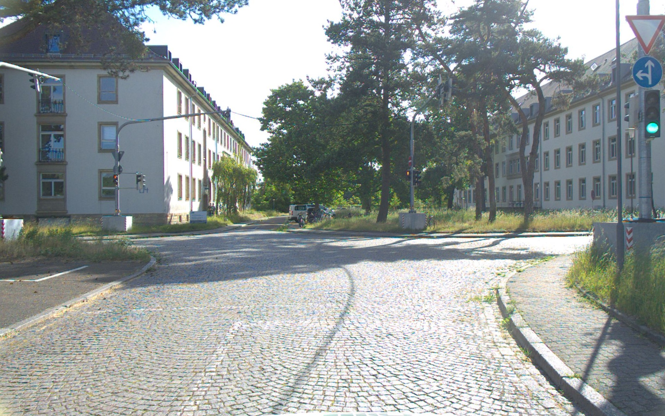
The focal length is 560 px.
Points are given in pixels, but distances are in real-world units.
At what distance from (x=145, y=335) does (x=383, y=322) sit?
3.03m

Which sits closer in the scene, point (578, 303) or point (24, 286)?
point (578, 303)

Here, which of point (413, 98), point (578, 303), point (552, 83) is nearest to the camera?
point (578, 303)

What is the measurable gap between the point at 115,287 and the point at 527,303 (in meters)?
8.02

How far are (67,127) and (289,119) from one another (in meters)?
18.9

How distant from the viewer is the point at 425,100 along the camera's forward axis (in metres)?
32.7

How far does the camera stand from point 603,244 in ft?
35.4

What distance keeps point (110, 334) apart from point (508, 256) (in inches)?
556

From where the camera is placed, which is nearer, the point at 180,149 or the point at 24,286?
the point at 24,286

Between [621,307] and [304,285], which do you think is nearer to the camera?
[621,307]

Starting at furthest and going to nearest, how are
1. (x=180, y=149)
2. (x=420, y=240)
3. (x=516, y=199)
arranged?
(x=516, y=199), (x=180, y=149), (x=420, y=240)

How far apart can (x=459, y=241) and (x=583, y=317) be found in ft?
56.5

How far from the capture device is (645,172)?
158ft

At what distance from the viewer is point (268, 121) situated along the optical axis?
5275 centimetres

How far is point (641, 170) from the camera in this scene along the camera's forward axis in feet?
159

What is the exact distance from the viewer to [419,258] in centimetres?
1697

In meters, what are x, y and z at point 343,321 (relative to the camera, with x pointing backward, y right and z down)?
(-7.56, 0.15, 1.46)

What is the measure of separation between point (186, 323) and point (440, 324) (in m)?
3.40

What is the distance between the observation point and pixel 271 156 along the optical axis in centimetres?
5297

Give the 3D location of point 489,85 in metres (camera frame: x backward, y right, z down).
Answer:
(-30.59, 8.62, -6.41)

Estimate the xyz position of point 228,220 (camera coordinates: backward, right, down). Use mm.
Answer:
(-52100, -9627, 1087)

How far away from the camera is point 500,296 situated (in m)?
9.60

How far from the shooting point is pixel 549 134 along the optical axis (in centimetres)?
6675
